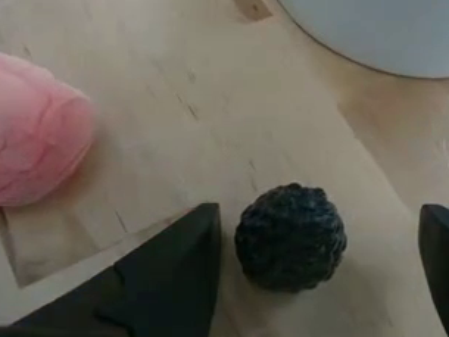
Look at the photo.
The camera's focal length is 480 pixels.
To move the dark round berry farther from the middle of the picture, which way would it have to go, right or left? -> Right
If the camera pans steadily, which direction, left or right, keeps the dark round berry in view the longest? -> Right
